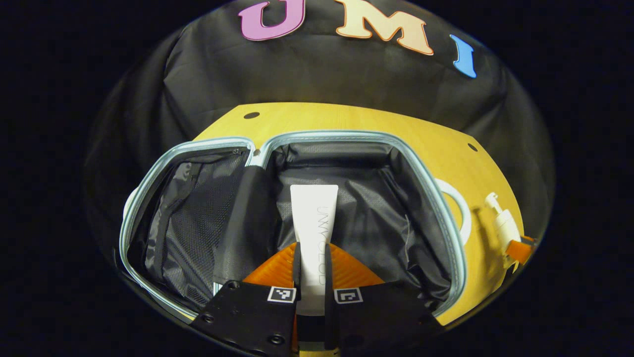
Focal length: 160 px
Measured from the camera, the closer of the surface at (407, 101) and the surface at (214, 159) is the surface at (214, 159).
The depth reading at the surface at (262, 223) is 165 mm.
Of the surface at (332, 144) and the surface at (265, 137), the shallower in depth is the surface at (332, 144).
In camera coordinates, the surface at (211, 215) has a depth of 171 mm.
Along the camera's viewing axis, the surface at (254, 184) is 173 mm out.
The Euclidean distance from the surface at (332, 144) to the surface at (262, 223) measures 166 mm.
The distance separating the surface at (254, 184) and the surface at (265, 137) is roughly 236 mm.
